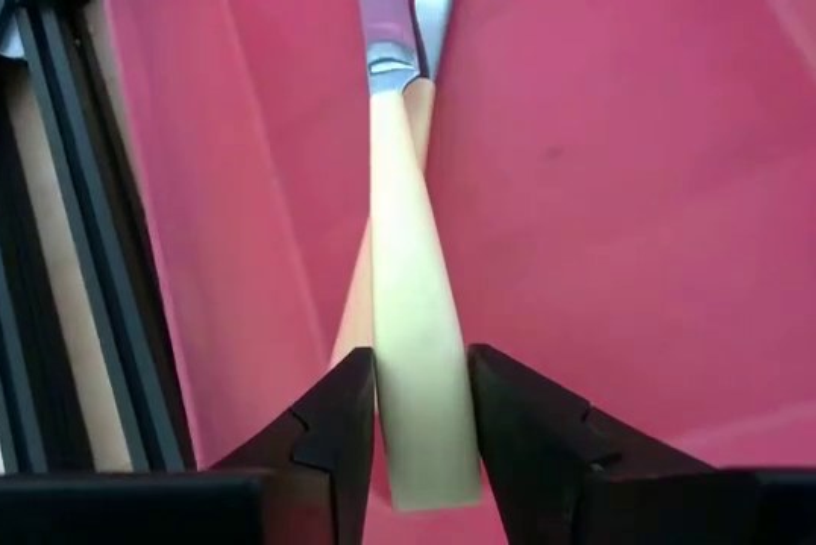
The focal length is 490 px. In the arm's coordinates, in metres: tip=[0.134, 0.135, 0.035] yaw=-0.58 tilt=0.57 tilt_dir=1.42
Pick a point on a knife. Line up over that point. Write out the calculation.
Knife: pixel (419, 348)
Spot straight below the gripper: (416, 362)
Error right in the image: about 0.002 m
Error up in the image: about 0.004 m
Image right, in the arm's axes = (cos(yaw), sin(yaw)) = (cos(-0.58), sin(-0.58)) = (0.836, -0.548)
Image up, in the arm's axes = (-sin(yaw), cos(yaw)) = (0.548, 0.836)
Move = error right * image right + error up * image up = 0.002 * (0.836, -0.548) + 0.004 * (0.548, 0.836) = (0.004, 0.002) m
Target = tip + move = (0.134, 0.135) + (0.004, 0.002) = (0.138, 0.137) m
Distance to move = sqrt(0.004^2 + 0.002^2) = 0.004 m
Lined up before moving (within 0.02 m)? 0.004 < 0.02, so yes
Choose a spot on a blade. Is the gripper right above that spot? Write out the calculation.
Blade: pixel (399, 58)
Spot straight below the gripper: (416, 362)
Error right in the image: about -0.007 m
Error up in the image: about 0.087 m
Image right, in the arm's axes = (cos(yaw), sin(yaw)) = (cos(-0.58), sin(-0.58)) = (0.836, -0.548)
Image up, in the arm's axes = (-sin(yaw), cos(yaw)) = (0.548, 0.836)
Move = error right * image right + error up * image up = -0.007 * (0.836, -0.548) + 0.087 * (0.548, 0.836) = (0.042, 0.077) m
Target = tip + move = (0.134, 0.135) + (0.042, 0.077) = (0.176, 0.212) m
Distance to move = sqrt(0.042^2 + 0.077^2) = 0.088 m
Lined up (within 0.02 m)? 0.088 >= 0.02, so no
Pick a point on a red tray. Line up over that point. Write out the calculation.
Red tray: pixel (642, 160)
Spot straight below the gripper: (416, 362)
Error right in the image: about 0.062 m
Error up in the image: about 0.061 m
Image right, in the arm's axes = (cos(yaw), sin(yaw)) = (cos(-0.58), sin(-0.58)) = (0.836, -0.548)
Image up, in the arm's axes = (-sin(yaw), cos(yaw)) = (0.548, 0.836)
Move = error right * image right + error up * image up = 0.062 * (0.836, -0.548) + 0.061 * (0.548, 0.836) = (0.085, 0.017) m
Target = tip + move = (0.134, 0.135) + (0.085, 0.017) = (0.219, 0.152) m
Distance to move = sqrt(0.085^2 + 0.017^2) = 0.087 m
Lined up before moving (within 0.02 m)? 0.087 >= 0.02, so no
